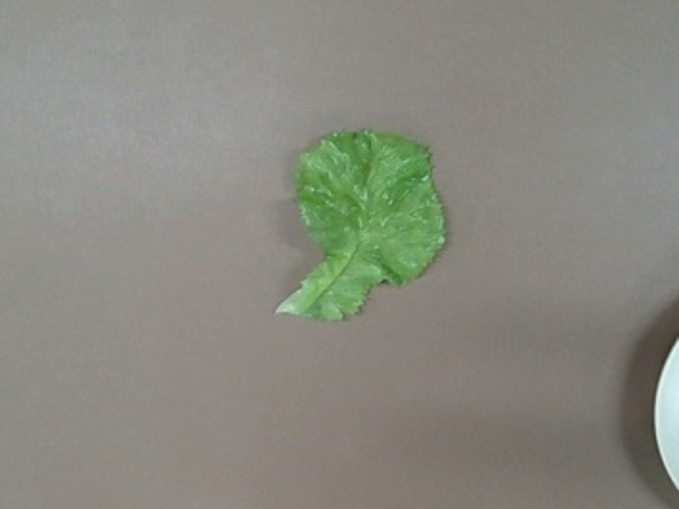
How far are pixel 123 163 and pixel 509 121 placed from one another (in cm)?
30.9

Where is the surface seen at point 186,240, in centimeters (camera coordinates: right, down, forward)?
(-12.5, -1.1, 60.6)

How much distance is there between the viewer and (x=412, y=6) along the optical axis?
591mm

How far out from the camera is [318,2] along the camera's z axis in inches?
23.29

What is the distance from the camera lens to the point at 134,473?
62.1 centimetres

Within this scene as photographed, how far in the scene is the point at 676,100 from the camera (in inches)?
23.29

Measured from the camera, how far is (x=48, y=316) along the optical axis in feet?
2.010

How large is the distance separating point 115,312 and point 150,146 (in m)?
0.139

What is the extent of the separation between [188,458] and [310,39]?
35.8cm

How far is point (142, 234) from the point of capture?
60.6cm

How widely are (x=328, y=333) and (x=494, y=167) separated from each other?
0.188 m

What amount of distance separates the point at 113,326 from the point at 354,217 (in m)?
0.220

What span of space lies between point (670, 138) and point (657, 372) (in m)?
0.186

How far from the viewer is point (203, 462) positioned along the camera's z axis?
24.38 inches

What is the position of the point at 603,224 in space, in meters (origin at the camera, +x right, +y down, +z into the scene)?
(0.209, -0.023, 0.599)

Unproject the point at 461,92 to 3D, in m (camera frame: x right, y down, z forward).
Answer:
(0.095, -0.124, 0.594)

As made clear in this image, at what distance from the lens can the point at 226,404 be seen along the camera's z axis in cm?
61.5

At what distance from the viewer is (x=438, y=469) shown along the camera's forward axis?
61.6 cm
